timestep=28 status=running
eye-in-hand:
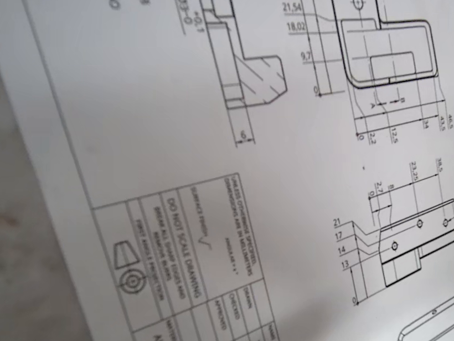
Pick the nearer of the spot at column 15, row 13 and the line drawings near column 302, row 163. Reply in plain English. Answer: From the camera's viewpoint, the closer of the spot at column 15, row 13 and the line drawings near column 302, row 163 is the spot at column 15, row 13.
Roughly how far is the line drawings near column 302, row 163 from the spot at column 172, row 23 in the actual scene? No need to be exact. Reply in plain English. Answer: The distance separating the line drawings near column 302, row 163 and the spot at column 172, row 23 is roughly 5 cm.
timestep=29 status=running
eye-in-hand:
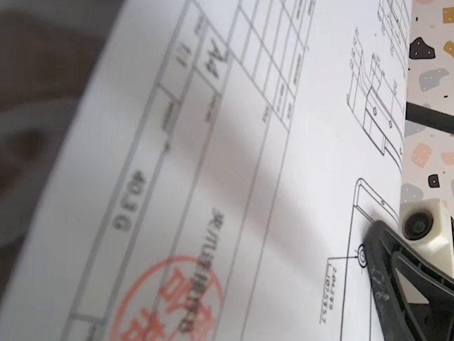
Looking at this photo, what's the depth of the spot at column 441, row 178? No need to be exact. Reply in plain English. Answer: The spot at column 441, row 178 is at a depth of 47 cm.
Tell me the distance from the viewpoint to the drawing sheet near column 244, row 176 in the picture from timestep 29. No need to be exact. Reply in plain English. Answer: Looking through the camera, the drawing sheet near column 244, row 176 in the picture from timestep 29 is about 8 cm away.
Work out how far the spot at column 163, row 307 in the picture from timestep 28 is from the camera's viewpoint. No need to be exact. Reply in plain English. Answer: Measured from the camera, the spot at column 163, row 307 in the picture from timestep 28 is 10 cm away.
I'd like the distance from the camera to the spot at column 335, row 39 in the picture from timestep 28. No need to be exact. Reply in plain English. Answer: As far as I can tell, the spot at column 335, row 39 in the picture from timestep 28 is 13 cm from the camera.
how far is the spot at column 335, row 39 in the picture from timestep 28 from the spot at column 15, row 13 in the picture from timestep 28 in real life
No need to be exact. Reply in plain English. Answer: Going straight from the spot at column 15, row 13 in the picture from timestep 28 to the spot at column 335, row 39 in the picture from timestep 28 covers 9 cm.
